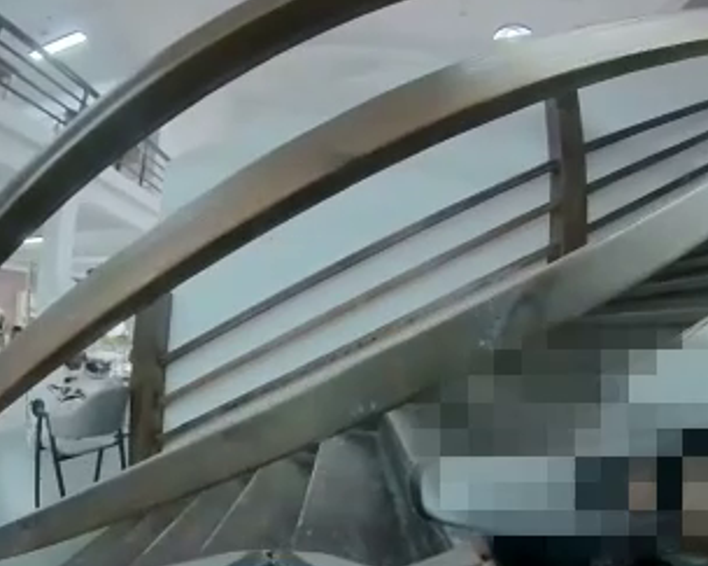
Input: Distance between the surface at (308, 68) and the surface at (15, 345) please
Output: 2.39 m
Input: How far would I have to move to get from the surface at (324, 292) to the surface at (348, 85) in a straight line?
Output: 1.30 m
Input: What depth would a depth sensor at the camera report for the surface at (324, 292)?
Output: 1.77 m
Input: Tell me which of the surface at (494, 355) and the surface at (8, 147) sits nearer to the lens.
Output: the surface at (494, 355)
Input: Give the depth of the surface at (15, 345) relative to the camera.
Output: 0.27 m
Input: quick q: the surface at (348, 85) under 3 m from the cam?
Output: yes
